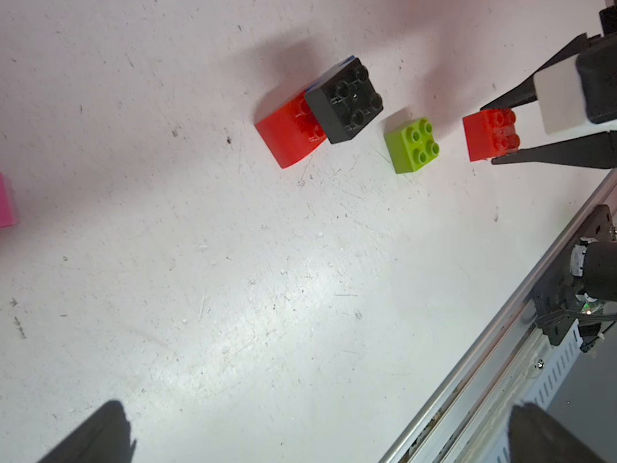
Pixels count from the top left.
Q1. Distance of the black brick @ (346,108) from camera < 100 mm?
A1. No

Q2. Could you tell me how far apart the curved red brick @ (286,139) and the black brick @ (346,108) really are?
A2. The distance is about 42 mm.

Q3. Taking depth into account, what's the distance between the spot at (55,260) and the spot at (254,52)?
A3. ~152 mm

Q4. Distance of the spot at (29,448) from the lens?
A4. It's about 181 mm away.

